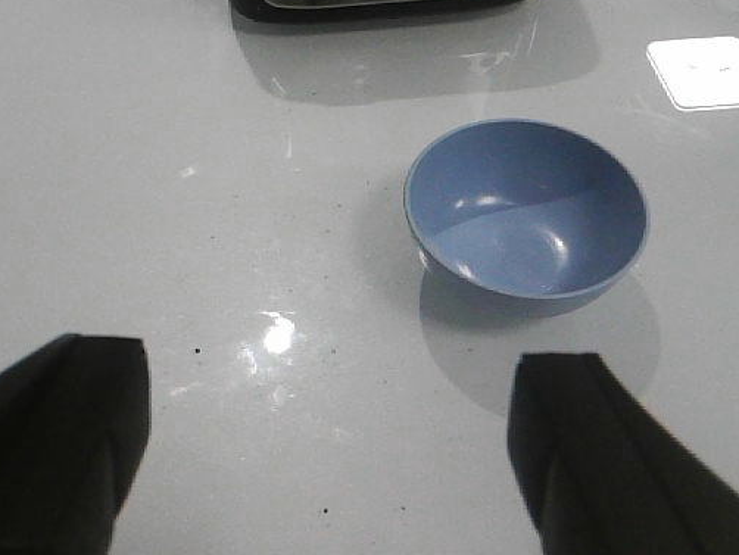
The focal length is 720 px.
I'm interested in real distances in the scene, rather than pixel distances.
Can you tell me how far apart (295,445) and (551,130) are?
24.1cm

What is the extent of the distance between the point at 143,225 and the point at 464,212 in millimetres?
209

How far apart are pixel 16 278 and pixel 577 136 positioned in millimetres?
354

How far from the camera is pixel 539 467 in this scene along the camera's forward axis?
9.8 centimetres

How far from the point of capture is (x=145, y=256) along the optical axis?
0.45m

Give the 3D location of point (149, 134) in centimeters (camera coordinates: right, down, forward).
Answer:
(-16.1, -10.4, 51.7)

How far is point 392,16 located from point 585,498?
56.0 cm

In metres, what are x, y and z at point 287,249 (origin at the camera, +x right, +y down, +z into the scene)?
(-0.052, -0.018, 0.455)

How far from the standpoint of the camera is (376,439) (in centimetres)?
38.3

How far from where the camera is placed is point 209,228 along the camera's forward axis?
465 millimetres

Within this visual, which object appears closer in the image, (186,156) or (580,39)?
(186,156)

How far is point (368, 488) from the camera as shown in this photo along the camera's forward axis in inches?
14.49

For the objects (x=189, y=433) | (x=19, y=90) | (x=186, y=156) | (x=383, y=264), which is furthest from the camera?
(x=19, y=90)

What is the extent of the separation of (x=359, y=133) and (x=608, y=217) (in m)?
0.18

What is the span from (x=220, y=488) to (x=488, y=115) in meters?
0.32

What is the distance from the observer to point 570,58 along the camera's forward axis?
0.57 meters

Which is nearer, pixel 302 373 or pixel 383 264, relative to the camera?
pixel 302 373

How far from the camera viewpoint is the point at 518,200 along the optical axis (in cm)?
46.5

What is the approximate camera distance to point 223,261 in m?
0.45

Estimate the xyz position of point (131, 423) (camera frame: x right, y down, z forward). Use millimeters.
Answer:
(-34, 21, 104)

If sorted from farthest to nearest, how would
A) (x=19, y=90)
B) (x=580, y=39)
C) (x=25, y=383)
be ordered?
(x=580, y=39), (x=19, y=90), (x=25, y=383)

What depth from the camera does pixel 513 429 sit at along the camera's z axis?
0.11m

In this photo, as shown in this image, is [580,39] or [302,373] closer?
[302,373]
